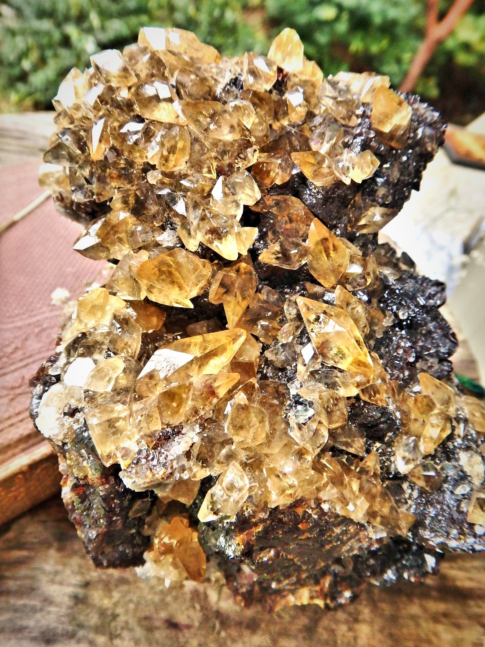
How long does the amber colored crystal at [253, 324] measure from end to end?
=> approx. 169 mm
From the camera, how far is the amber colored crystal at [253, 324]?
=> approx. 190 mm
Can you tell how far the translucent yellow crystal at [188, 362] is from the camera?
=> approx. 171 mm
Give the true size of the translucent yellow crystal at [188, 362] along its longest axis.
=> approx. 32 mm
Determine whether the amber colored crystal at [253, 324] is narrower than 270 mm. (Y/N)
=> Y
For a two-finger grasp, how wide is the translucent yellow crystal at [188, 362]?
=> approx. 15 mm
